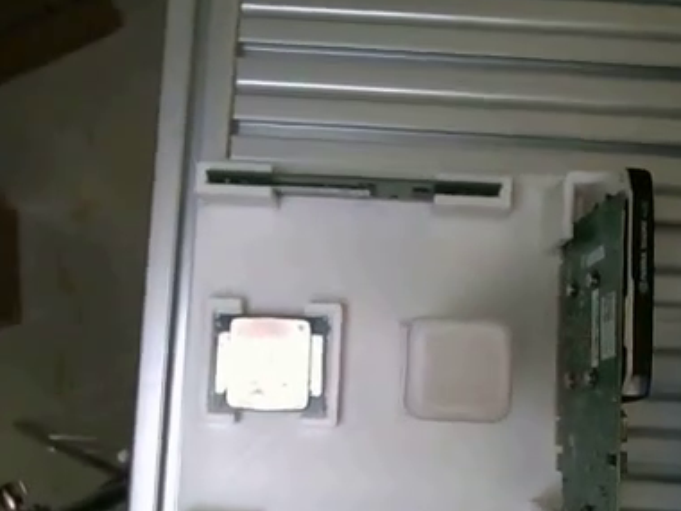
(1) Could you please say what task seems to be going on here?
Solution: Handling or sorting computer components
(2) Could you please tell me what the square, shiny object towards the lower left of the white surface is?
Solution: A computer processor
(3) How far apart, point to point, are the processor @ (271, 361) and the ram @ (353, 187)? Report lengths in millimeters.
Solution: 89 mm.
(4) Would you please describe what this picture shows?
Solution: A white fixture on a ridged metal surface holds computer parts, including a shiny square processor, a thin upright circuit board in a slot and a green circuit board with a black edge on the right.
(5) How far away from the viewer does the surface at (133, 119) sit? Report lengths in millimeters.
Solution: 1277 mm.
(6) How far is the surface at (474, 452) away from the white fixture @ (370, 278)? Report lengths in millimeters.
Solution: 97 mm.
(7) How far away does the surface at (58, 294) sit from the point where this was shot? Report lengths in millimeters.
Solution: 1232 mm.
